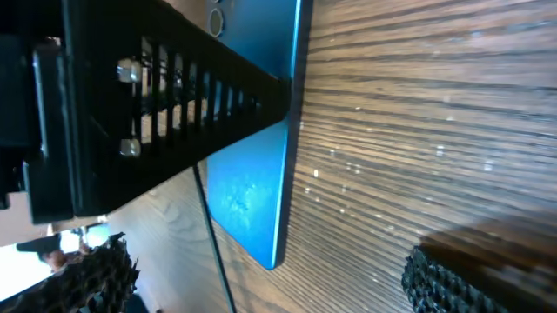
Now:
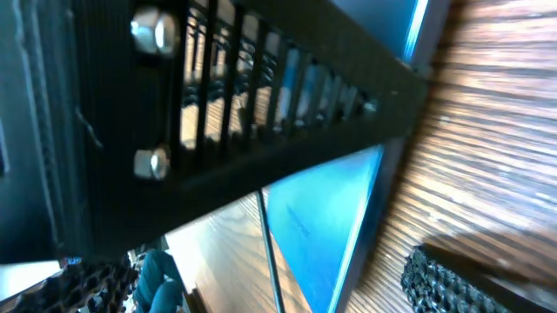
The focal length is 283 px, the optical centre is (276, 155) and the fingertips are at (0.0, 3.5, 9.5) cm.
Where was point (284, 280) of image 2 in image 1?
[229, 271]
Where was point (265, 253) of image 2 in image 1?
[212, 251]
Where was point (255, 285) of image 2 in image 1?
[209, 285]
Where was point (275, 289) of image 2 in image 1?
[222, 280]
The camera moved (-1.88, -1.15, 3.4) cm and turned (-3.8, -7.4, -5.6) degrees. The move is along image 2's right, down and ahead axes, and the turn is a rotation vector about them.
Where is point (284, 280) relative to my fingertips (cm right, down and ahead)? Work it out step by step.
In image 1: (229, 271)
Lens distortion: small
With the camera's turn undone = (229, 271) rotated by (3.8, 7.4, 5.6) degrees = (257, 245)
Parallax in y = 245 - 280 = -35 px
Pixels from centre = 245 - 155 = 90 px
Depth = (focal length × move down - pixels from centre × move ahead) / parallax = (283 × (-1.15) - 90 × 3.4) / (-35) = (-325.45 - 306) / (-35) = -631.45 / (-35) = 18.0 cm
Right of the camera = (x - centre x) × depth / focal length = (284 - 276) × 18.0 / 283 = 0.5 cm
Down from the camera = (y - centre y) × depth / focal length = (280 - 155) × 18.0 / 283 = 8.0 cm
Offset = (right, down, depth) - fingertips = (0.5, 8.0, 18.0) - (0.0, 3.5, 9.5) = (0.5, 4.5, 8.5) cm
Between the fingers? no
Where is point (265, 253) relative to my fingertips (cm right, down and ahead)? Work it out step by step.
In image 1: (212, 251)
Lens distortion: small
With the camera's turn undone = (212, 251) rotated by (3.8, 7.4, 5.6) degrees = (243, 224)
Parallax in y = 224 - 253 = -29 px
Pixels from centre = 224 - 155 = 69 px
Depth = (focal length × move down - pixels from centre × move ahead) / parallax = (283 × (-1.15) - 69 × 3.4) / (-29) = (-325.45 - 234.6) / (-29) = -560.05 / (-29) = 19.3 cm
Right of the camera = (x - centre x) × depth / focal length = (265 - 276) × 19.3 / 283 = -0.8 cm
Down from the camera = (y - centre y) × depth / focal length = (253 - 155) × 19.3 / 283 = 6.7 cm
Offset = (right, down, depth) - fingertips = (-0.8, 6.7, 19.3) - (0.0, 3.5, 9.5) = (-0.8, 3.2, 9.8) cm
Between the fingers? no
